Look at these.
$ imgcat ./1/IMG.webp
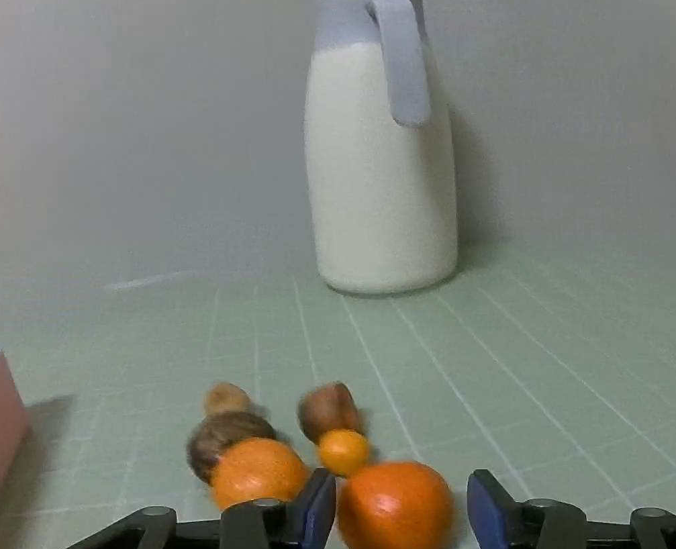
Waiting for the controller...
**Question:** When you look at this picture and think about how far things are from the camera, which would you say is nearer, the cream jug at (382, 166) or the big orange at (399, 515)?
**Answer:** big orange

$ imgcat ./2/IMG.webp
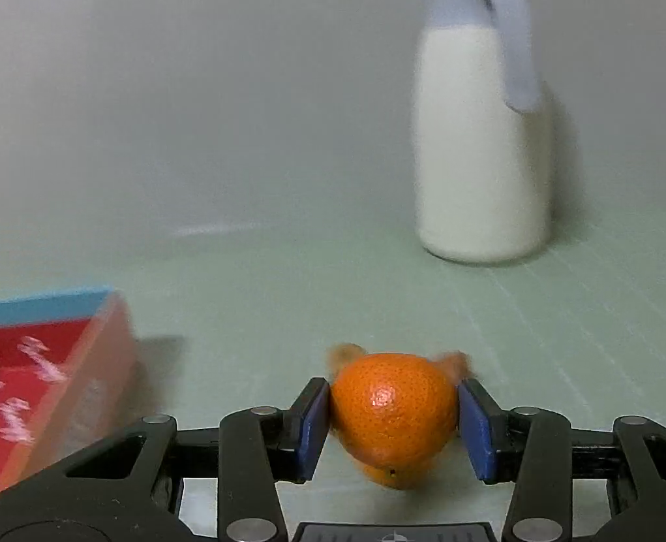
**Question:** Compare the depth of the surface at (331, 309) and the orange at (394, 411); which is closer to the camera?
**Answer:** orange at (394, 411)

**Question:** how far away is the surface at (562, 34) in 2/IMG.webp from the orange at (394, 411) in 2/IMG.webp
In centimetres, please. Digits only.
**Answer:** 51.1

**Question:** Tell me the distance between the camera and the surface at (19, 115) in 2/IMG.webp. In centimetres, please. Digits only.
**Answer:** 51.2

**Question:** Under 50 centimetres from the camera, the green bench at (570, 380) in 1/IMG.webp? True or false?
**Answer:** true

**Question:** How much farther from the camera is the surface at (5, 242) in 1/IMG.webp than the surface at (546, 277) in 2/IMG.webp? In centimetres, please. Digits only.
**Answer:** 10.5

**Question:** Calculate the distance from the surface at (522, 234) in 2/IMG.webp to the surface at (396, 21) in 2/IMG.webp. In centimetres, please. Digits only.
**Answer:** 26.1

